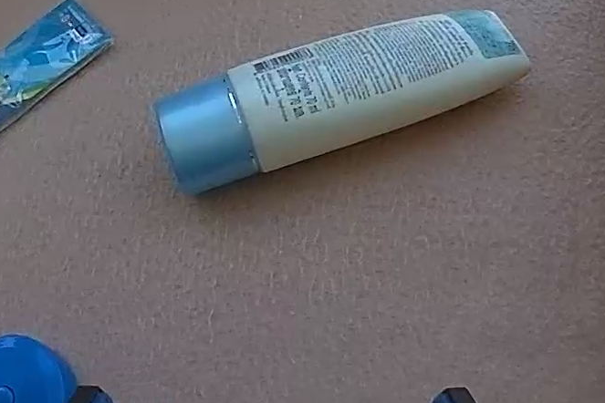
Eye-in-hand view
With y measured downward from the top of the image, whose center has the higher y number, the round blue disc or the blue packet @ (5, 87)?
the round blue disc
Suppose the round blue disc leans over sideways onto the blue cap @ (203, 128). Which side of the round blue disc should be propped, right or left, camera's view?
right
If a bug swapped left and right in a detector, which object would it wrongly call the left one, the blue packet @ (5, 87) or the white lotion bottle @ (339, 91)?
the white lotion bottle
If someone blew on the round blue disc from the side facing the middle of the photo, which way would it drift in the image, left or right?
left
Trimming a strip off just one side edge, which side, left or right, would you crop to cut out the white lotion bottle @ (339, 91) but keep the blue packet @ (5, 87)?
right
